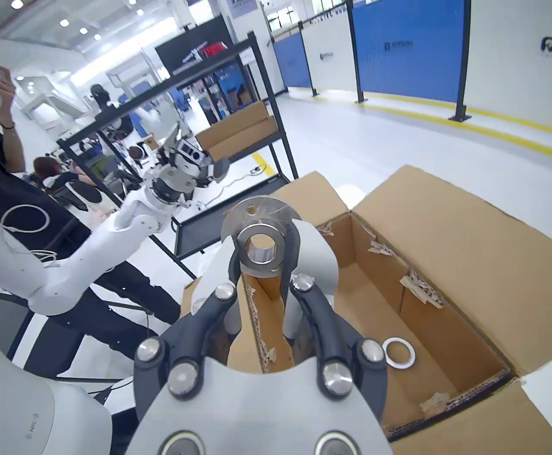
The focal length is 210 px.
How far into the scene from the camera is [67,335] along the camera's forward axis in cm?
83.7

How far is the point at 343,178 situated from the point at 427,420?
1746 mm

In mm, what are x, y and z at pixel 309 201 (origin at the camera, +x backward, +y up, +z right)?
(-421, 54, 84)

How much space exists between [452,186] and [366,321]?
273mm

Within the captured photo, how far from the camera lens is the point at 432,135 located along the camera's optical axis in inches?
67.62

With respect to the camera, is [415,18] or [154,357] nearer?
[154,357]

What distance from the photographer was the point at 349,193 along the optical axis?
66.5 centimetres

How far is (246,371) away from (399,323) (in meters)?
0.286

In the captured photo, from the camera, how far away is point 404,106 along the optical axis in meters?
2.210

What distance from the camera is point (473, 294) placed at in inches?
8.41

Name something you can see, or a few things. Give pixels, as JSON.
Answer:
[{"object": "flat pale ring", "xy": [398, 352]}, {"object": "silver flanged metal disc", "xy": [263, 209]}]

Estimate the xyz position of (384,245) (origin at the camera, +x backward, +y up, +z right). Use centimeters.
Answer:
(-32.2, -2.6, 18.4)

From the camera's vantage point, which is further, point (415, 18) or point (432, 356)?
point (415, 18)

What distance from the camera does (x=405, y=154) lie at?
66.07 inches

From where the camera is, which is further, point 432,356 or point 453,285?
point 432,356

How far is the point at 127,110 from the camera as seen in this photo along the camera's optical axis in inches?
26.53

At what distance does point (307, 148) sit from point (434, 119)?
1.266 meters

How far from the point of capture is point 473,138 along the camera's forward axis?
150.5cm
